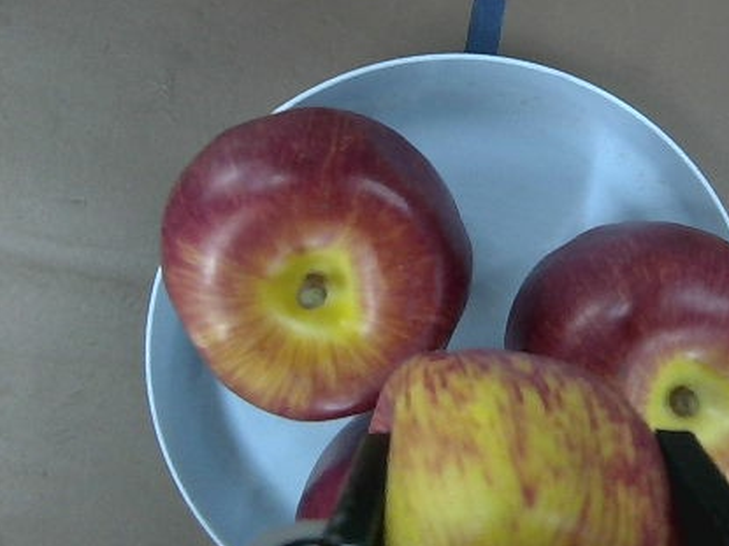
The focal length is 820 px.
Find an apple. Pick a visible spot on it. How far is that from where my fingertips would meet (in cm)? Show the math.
Where the fingertips would meet: pixel (527, 477), depth ~ 16.0 cm
Apple: pixel (317, 246), depth ~ 18.6 cm
Ahead = object depth - fingertip depth = 18.6 - 16.0 = 2.6 cm
Right of the fingertips ~ -4.6 cm
Down from the fingertips ~ -4.3 cm
Distance = sqrt(ahead**2 + right**2 + down**2) = sqrt(2.6**2 + (-4.6)**2 + (-4.3)**2) = 6.8 cm
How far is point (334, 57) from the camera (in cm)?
25.0
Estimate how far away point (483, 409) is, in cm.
13.2
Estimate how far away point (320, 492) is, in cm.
21.6
